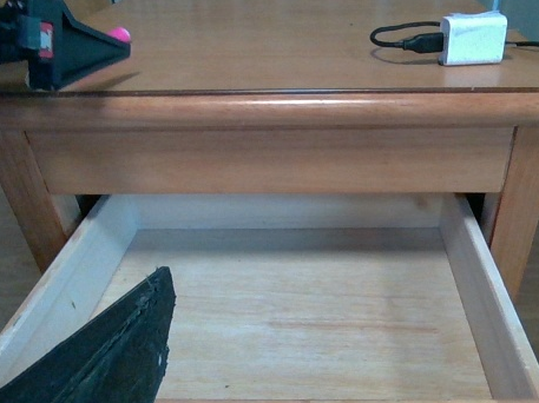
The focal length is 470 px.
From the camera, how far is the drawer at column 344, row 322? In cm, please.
40.7cm.
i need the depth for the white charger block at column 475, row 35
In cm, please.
35.8cm.
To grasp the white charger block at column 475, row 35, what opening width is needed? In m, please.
0.048m.
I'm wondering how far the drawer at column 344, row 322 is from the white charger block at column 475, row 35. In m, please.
0.259m.
